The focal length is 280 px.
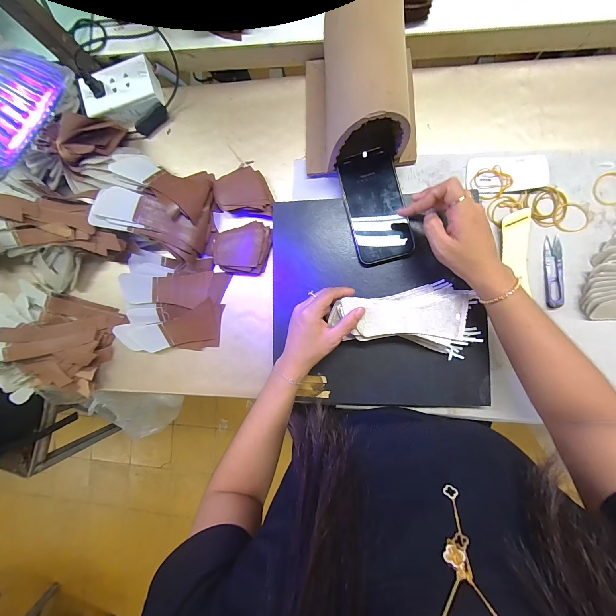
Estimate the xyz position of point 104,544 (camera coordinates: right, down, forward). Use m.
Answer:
(-0.970, 1.132, 1.328)

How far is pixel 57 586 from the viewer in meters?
1.27

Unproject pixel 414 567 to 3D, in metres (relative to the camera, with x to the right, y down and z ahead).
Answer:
(0.066, 0.160, 0.172)

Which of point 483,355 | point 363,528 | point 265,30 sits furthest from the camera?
point 265,30

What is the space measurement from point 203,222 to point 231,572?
1.394 ft

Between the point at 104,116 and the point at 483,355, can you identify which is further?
the point at 104,116

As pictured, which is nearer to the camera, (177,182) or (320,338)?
(320,338)

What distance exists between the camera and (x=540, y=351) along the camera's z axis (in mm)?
316

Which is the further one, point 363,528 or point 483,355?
point 483,355

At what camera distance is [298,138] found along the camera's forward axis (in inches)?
17.68

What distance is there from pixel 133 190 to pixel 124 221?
0.160ft

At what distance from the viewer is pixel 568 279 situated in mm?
393

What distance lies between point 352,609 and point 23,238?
0.63 meters

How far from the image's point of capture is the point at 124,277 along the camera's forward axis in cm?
45.4

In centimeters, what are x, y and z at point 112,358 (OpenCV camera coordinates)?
(-34.0, 8.8, 48.4)

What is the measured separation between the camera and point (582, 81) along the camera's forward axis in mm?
400

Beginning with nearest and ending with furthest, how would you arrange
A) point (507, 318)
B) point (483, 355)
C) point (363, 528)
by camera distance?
point (363, 528) < point (507, 318) < point (483, 355)

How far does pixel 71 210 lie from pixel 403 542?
0.60 metres

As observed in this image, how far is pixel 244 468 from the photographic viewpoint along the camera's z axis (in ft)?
1.15

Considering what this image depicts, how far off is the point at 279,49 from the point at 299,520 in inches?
23.76

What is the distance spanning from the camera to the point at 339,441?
24.3 centimetres

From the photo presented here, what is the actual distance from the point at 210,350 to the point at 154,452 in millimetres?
1080

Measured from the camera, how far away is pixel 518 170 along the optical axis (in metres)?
0.40
